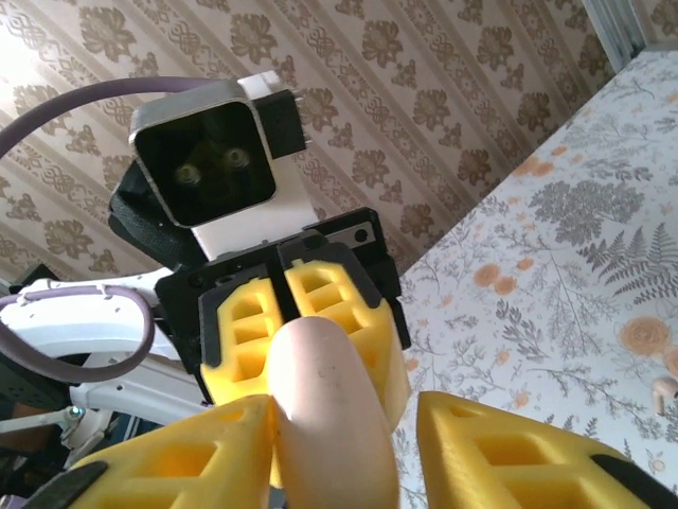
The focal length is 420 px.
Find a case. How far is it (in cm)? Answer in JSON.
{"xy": [329, 393], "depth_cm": 8.0}
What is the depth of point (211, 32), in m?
0.58
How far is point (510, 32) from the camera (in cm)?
67.3
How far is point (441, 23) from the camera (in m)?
0.65
